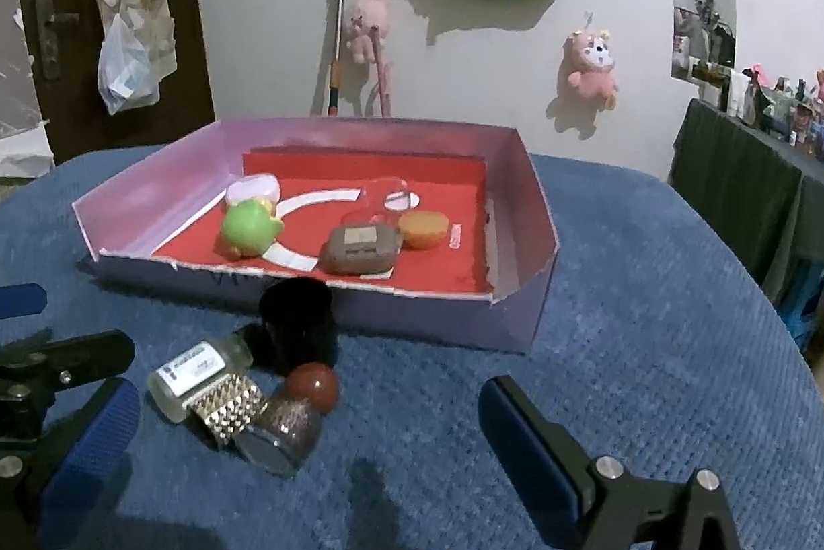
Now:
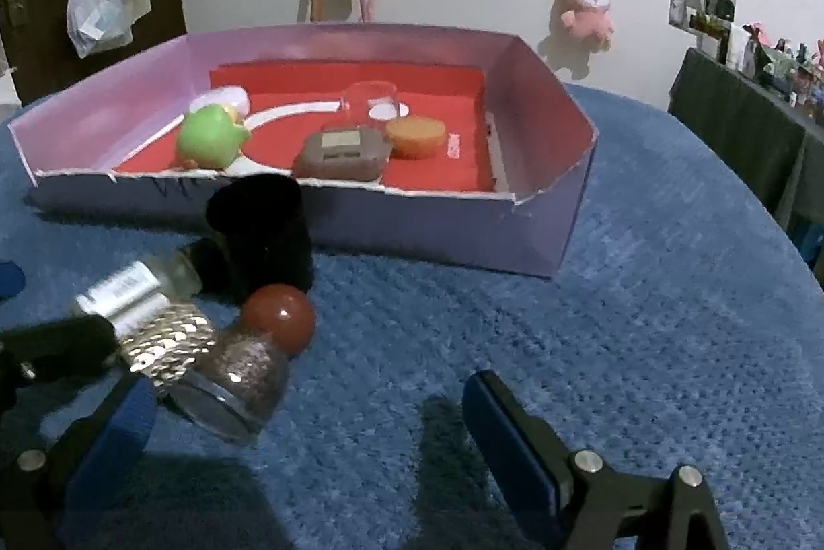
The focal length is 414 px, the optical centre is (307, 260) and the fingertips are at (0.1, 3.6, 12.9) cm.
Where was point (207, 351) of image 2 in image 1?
[263, 411]
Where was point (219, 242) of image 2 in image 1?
[268, 329]
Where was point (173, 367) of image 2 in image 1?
[234, 423]
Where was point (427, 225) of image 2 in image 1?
[425, 317]
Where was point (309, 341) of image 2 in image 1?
[335, 404]
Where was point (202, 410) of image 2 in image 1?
[258, 452]
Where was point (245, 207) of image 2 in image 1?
[287, 302]
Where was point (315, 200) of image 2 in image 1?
[340, 297]
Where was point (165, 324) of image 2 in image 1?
[228, 391]
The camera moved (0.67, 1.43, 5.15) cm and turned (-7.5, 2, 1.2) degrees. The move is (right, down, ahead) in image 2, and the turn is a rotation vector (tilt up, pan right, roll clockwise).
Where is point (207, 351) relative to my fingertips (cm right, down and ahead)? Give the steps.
Same point in image 1: (263, 411)
Lens distortion: small
Without the rotation = (263, 411) rotated by (7.5, -2, -1.2) degrees = (253, 354)
Parallax in x = 253 - 207 = 46 px
Pixels from centre = 253 - 307 = -54 px
Depth = (focal length · move right - pixels from centre · move ahead) / parallax = (414 · 0.67 - (-54) · 5.15) / 46 = (277.38 - (-278.1)) / 46 = 555.48 / 46 = 12.1 cm
Right of the camera ≈ -3.0 cm
Down from the camera ≈ 2.8 cm
From the fingertips = (right, down, depth) - fingertips = (-3.0, 2.8, 12.1) - (0.1, 3.6, 12.9) = (-3.1, -0.8, -0.8) cm
Would the fingertips close on that exact spot? maybe
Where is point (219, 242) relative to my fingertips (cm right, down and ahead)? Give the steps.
Same point in image 1: (268, 329)
Lens distortion: small
Without the rotation = (268, 329) rotated by (7.5, -2, -1.2) degrees = (255, 275)
Parallax in x = 255 - 219 = 36 px
Pixels from centre = 255 - 307 = -52 px
Depth = (focal length · move right - pixels from centre · move ahead) / parallax = (414 · 0.67 - (-52) · 5.15) / 36 = (277.38 - (-267.8)) / 36 = 545.18 / 36 = 15.1 cm
Right of the camera = (x - centre x) · depth / focal length = (219 - 307) · 15.1 / 414 = -3.2 cm
Down from the camera = (y - centre y) · depth / focal length = (242 - 260) · 15.1 / 414 = -0.7 cm
From the fingertips = (right, down, depth) - fingertips = (-3.2, -0.7, 15.1) - (0.1, 3.6, 12.9) = (-3.3, -4.3, 2.2) cm
Would the fingertips close on that exact spot? no
